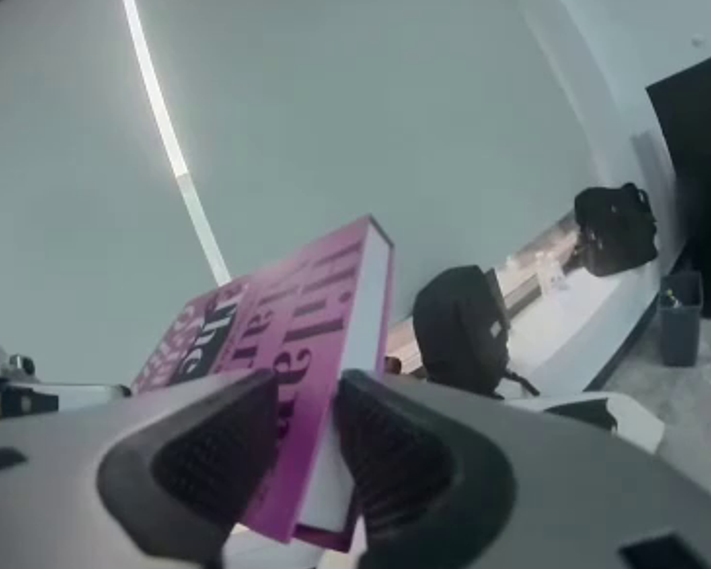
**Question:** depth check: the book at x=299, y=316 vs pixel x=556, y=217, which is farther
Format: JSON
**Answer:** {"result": "pixel x=556, y=217"}

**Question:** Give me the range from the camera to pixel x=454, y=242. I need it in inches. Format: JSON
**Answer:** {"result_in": 40.7}

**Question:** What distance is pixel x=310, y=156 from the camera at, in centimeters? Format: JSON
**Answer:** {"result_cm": 86.1}

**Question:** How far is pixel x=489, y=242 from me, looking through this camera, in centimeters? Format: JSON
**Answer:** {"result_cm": 109.4}

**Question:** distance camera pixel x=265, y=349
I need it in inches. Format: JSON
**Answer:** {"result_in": 5.4}

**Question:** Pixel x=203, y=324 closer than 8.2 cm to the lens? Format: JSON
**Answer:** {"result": false}

